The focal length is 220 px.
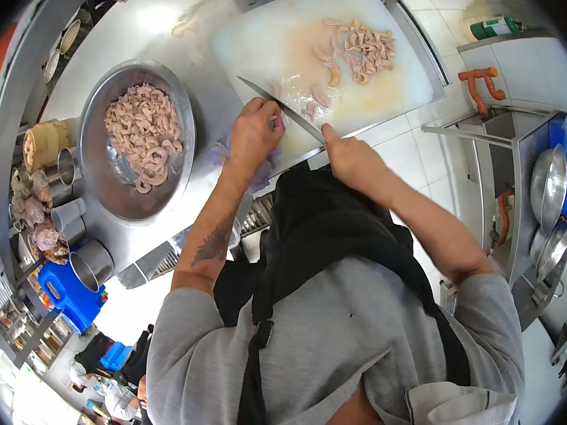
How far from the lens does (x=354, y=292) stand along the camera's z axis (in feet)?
0.737

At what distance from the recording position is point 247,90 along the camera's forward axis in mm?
386

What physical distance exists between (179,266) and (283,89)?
1.275 feet

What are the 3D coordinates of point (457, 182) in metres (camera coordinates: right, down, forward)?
(1.380, -0.258, 1.307)

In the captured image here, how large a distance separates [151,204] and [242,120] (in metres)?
0.343

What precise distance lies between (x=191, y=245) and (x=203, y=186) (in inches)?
7.10

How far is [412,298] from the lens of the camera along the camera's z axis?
21.1 cm

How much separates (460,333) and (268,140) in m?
0.389

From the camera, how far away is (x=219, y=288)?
5.311 ft

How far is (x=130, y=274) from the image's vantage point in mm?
1227

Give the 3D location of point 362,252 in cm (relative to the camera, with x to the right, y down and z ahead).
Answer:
(10.5, 5.2, 27.4)

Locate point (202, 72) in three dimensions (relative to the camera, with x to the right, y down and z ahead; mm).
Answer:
(-176, -315, 387)

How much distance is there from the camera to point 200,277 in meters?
0.354

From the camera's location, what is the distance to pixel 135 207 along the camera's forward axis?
1.578 feet

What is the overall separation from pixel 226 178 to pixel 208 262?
0.150 meters

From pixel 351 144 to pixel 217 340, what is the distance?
1.082ft

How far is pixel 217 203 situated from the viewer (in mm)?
361

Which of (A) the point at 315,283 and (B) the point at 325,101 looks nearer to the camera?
(A) the point at 315,283

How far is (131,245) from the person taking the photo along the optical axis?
59.3 centimetres
